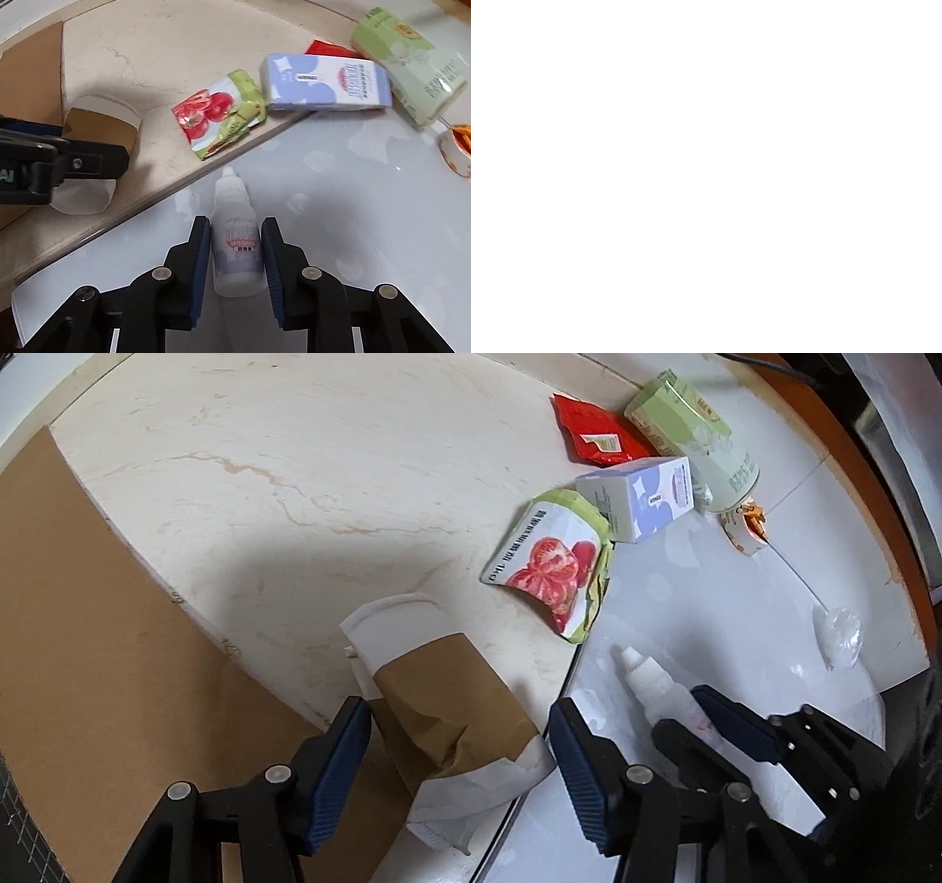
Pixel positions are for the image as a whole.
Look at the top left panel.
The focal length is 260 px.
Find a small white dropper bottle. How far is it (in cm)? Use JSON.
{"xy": [238, 244], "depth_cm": 10.5}
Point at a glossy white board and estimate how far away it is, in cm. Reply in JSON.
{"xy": [389, 232], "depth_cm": 13.3}
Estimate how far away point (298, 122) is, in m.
0.19
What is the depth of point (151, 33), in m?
0.30
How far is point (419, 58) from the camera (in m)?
0.15
